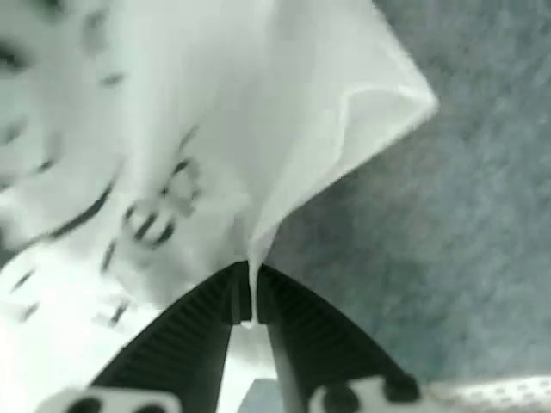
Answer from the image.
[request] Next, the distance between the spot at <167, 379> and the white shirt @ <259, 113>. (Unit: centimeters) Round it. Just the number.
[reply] 9
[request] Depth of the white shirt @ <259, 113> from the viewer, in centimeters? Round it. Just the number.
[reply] 14
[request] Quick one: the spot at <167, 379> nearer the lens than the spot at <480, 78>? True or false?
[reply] true
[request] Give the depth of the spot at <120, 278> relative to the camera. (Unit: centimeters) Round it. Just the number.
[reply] 16
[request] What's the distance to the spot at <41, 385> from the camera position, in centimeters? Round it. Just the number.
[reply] 18
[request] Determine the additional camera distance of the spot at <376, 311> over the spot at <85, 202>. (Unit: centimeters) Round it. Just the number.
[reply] 3
